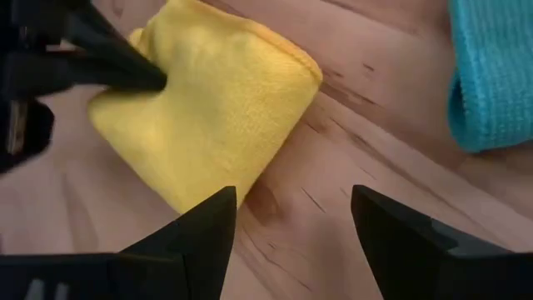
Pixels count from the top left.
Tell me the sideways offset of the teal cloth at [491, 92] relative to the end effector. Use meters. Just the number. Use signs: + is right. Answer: +0.064
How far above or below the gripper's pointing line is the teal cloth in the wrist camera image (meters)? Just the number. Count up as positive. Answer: +0.042
